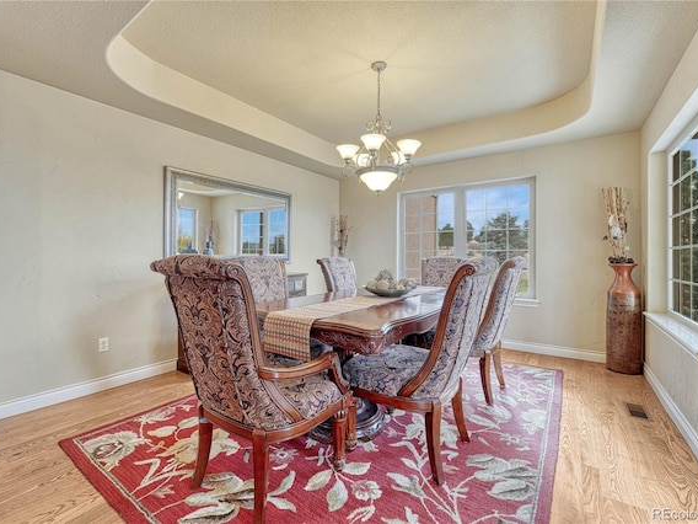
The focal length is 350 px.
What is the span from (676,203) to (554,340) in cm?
175

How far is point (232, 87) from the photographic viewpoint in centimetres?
316

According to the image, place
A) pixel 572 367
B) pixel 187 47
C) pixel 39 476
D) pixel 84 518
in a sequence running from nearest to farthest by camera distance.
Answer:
pixel 84 518, pixel 39 476, pixel 187 47, pixel 572 367

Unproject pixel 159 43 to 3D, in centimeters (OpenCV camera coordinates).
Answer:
(-137, -157, 249)

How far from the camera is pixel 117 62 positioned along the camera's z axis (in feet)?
7.79

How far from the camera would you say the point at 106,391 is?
2797 mm

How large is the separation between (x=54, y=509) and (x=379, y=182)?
8.47 feet

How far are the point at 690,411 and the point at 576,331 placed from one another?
180 centimetres

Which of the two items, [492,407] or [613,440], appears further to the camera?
[492,407]

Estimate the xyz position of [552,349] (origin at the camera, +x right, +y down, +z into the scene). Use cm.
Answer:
(225, 98, 400)

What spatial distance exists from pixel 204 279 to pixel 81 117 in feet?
8.16

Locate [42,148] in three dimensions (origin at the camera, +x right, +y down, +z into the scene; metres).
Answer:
(-2.24, -0.83, 2.50)

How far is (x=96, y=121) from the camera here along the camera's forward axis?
2.79 meters

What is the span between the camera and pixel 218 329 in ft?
4.15

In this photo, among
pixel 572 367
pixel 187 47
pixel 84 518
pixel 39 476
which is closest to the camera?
pixel 84 518

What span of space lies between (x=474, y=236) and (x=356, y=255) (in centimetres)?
171

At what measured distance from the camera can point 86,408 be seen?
247cm

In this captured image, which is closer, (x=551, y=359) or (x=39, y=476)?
(x=39, y=476)

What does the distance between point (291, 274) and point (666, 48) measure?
3544 mm

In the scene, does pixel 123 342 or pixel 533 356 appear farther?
pixel 533 356

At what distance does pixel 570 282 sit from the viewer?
3896mm

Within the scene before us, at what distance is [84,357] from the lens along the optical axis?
2730 mm

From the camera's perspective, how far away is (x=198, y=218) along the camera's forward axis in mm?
3504
